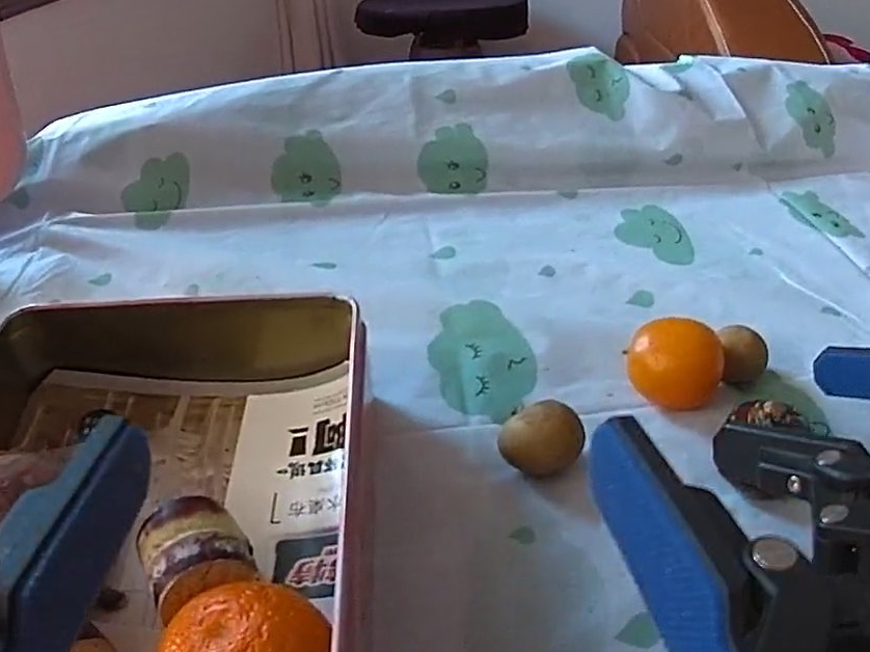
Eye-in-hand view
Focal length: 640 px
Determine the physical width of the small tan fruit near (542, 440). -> About 0.027 m.
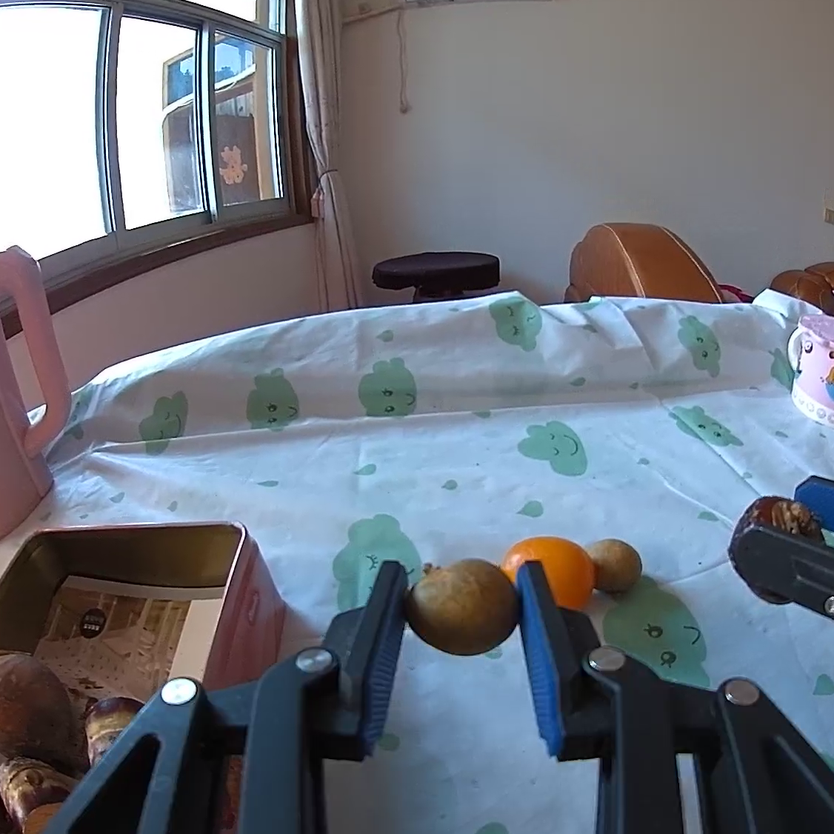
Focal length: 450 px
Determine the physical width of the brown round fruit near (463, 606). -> About 0.026 m.
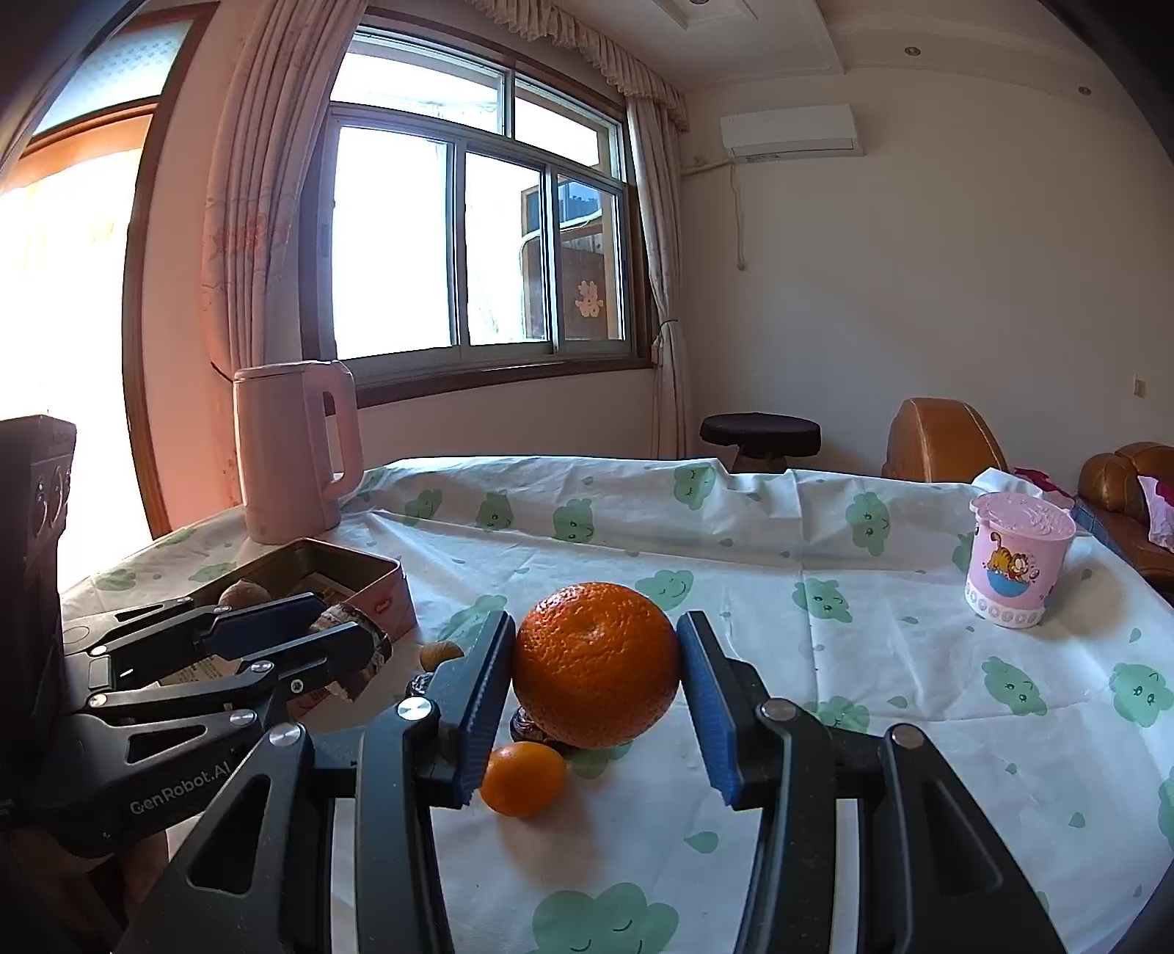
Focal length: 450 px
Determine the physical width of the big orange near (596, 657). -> About 0.041 m.
